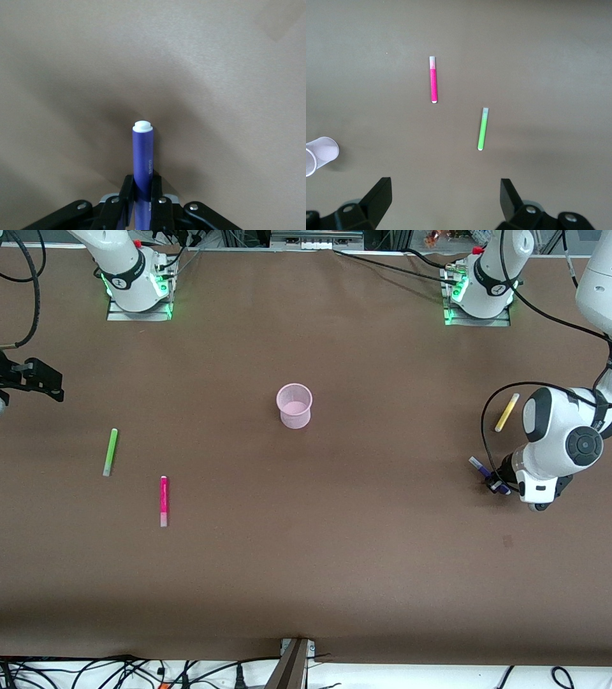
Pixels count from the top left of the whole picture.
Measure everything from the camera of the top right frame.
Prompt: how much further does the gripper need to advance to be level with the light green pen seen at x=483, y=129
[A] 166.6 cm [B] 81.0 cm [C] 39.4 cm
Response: [C]

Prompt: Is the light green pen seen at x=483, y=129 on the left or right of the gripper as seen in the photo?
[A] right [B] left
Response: [A]

